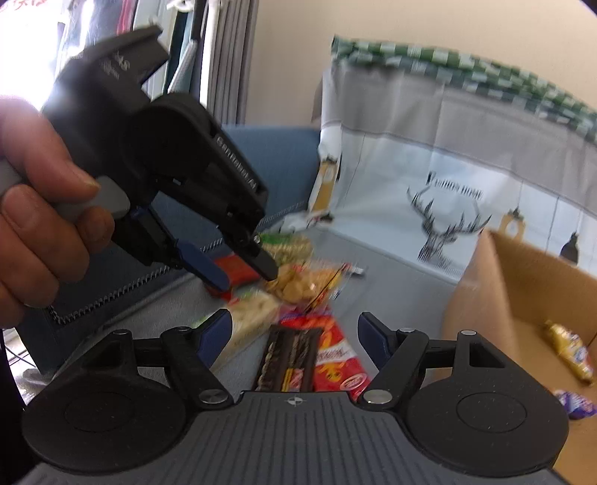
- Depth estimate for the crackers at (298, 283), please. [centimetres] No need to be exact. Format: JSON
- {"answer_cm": 30}
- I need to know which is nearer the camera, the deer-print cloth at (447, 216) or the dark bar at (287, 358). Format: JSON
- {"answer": "dark bar"}
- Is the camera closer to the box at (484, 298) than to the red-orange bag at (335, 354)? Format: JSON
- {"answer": true}
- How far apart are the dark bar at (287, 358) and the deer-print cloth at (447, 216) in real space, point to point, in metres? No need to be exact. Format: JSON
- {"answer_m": 0.45}
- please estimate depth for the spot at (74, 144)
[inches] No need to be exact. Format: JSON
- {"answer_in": 4}
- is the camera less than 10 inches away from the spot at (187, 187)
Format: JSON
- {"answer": true}
